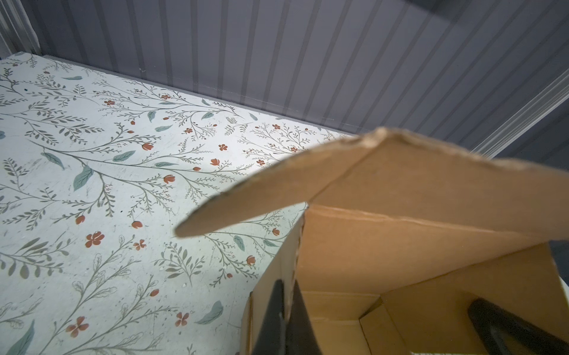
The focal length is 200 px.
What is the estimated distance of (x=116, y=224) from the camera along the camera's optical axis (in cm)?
23.4

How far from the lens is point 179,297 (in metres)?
0.208

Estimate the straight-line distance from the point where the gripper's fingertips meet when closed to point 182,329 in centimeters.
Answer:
16.5

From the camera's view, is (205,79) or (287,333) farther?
(205,79)

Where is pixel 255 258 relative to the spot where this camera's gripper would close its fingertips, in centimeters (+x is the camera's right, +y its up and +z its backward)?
(-3.7, -4.7, -16.1)

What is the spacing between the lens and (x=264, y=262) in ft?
0.837

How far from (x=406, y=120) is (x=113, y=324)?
0.692 m

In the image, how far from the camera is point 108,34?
0.408 metres

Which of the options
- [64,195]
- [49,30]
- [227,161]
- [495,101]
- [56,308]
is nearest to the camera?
[56,308]

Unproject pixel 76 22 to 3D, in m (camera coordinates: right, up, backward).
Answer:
(-0.410, 0.287, -0.393)

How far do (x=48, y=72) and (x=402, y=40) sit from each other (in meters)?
0.690

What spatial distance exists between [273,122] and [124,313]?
0.392 meters

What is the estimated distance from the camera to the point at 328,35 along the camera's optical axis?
417mm

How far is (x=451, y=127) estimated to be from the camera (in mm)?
588

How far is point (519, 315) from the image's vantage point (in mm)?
112

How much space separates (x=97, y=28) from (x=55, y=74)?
4.71 inches

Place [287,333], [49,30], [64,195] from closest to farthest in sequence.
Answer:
1. [287,333]
2. [64,195]
3. [49,30]

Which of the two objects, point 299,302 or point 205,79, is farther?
point 205,79

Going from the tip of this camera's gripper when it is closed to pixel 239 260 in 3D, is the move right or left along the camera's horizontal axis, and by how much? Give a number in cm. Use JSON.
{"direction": "left", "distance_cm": 5.6}

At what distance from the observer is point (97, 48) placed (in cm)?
42.3

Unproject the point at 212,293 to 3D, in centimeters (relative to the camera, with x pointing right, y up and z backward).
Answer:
(-7.9, -12.0, -21.9)

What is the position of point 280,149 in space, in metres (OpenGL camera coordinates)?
(-0.008, 0.053, -0.414)

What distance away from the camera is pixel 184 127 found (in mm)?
373

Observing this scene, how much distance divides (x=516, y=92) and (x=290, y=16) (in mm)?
613

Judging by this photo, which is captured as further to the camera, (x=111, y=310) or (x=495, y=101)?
(x=495, y=101)

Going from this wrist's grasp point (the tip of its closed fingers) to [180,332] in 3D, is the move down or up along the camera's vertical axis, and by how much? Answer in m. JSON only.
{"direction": "down", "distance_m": 0.089}

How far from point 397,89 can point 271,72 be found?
1.050 feet
